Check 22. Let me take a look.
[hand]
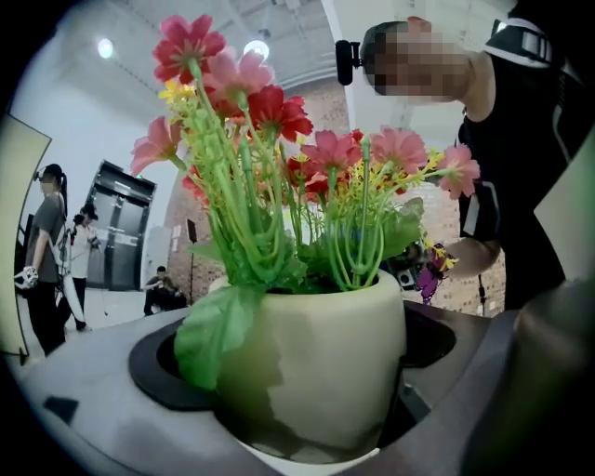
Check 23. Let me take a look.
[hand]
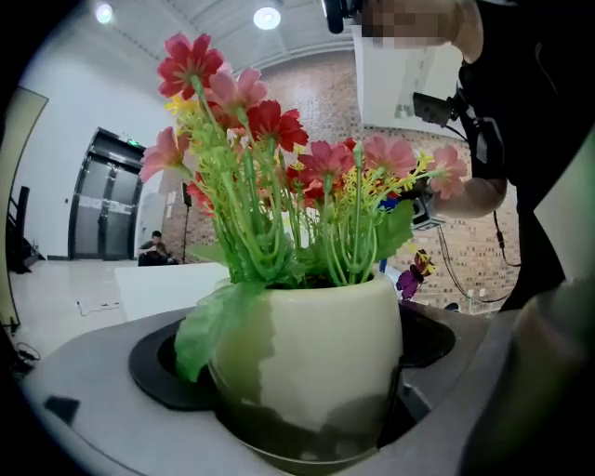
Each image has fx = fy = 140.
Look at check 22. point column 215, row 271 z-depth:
2.12m
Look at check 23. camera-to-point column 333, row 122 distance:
1.64m
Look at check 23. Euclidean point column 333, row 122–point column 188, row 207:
2.68m
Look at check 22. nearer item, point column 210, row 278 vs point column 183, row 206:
point column 210, row 278
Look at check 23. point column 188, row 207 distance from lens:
2.04m
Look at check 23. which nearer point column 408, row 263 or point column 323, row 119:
point column 408, row 263
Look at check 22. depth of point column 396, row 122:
1.41m
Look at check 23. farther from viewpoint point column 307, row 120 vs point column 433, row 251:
point column 307, row 120
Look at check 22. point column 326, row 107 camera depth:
2.13m
